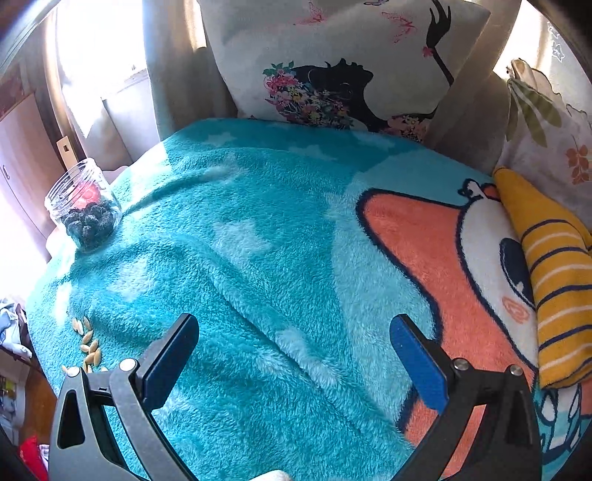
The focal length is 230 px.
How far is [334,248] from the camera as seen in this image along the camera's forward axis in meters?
0.181

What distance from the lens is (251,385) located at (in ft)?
0.385

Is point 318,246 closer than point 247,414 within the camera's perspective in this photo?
No

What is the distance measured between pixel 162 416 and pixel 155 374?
85 mm

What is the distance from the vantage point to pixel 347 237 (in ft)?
0.617

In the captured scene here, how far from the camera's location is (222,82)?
348mm

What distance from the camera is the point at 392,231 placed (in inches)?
7.48

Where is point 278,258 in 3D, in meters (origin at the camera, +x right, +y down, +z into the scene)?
(-0.013, 0.008, 0.178)

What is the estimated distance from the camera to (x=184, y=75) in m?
0.320

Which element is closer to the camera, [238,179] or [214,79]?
[238,179]

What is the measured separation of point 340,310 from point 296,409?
72 millimetres

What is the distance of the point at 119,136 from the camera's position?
656 mm

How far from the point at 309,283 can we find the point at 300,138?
0.741ft

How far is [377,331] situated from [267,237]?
11.4cm

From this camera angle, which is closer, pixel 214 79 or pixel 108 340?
pixel 108 340

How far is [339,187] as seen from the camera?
22.2 centimetres

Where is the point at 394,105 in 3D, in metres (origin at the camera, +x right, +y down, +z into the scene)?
(0.132, -0.188, 0.236)

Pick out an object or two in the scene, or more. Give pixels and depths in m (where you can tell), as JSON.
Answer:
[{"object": "blanket", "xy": [236, 266], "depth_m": 0.174}, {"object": "folded yellow striped garment", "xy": [555, 281]}]
